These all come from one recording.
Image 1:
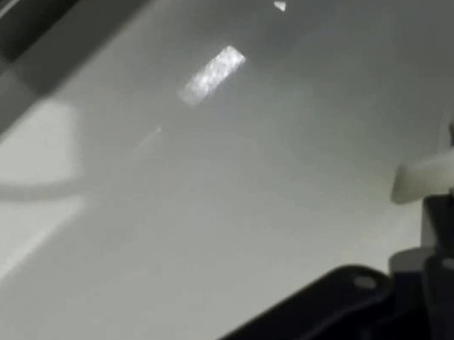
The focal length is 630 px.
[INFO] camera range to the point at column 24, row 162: 19 cm
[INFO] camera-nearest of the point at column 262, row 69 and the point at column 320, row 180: the point at column 262, row 69
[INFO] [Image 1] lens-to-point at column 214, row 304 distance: 24 cm
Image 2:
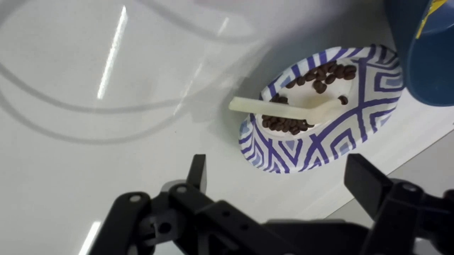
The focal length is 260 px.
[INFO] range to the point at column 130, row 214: 10 cm
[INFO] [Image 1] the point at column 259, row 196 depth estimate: 22 cm
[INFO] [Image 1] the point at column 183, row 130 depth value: 20 cm
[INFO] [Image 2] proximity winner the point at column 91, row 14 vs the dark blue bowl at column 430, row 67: the point at column 91, row 14
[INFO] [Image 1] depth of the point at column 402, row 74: 21 cm
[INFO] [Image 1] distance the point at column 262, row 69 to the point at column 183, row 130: 3 cm
